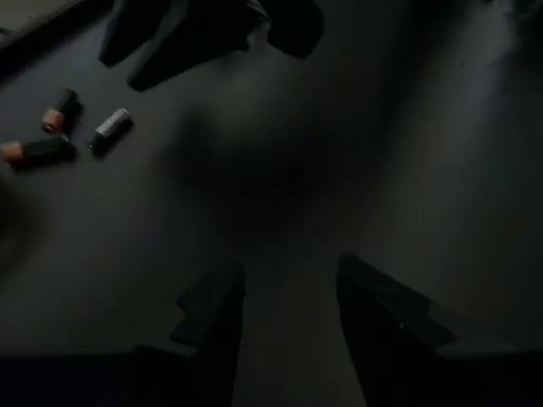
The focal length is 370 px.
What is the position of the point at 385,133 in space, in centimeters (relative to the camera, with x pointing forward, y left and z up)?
(26.6, -8.0, 4.9)

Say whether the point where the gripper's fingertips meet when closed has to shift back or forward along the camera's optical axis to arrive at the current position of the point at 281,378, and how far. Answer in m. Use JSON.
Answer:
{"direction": "forward", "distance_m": 0.056}

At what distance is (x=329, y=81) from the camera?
0.310m

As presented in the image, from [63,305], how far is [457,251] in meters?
0.216

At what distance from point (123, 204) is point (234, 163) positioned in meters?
0.079

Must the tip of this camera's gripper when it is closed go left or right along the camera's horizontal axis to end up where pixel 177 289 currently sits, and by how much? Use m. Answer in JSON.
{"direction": "left", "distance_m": 0.055}

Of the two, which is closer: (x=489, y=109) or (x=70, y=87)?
(x=489, y=109)

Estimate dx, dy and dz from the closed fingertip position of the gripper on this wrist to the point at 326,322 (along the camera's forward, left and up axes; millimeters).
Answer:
(71, -23, -39)

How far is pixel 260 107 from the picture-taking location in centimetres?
29.3

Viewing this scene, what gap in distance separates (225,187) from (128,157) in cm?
8.2

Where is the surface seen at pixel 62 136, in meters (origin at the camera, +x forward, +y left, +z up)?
(0.268, 0.158, 0.051)

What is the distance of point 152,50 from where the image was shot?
0.734 feet

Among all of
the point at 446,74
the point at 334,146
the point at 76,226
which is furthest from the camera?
the point at 446,74

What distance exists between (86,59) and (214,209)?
251mm

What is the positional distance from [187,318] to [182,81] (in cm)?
29.5

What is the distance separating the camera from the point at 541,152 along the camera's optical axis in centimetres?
24.7

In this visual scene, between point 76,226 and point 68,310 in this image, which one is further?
point 76,226

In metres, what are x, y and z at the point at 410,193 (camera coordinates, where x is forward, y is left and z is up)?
(0.230, -0.085, 0.006)

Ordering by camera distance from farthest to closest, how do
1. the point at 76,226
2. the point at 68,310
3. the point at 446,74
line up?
the point at 446,74 → the point at 76,226 → the point at 68,310

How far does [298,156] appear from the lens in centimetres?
25.6

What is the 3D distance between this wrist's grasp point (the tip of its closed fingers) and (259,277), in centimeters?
9.2

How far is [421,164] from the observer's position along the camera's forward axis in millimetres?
245

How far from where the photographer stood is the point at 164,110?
299mm

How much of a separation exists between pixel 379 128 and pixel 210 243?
0.149 metres

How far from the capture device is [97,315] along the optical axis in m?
0.188

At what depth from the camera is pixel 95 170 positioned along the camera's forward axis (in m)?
0.258

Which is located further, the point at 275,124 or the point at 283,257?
the point at 275,124
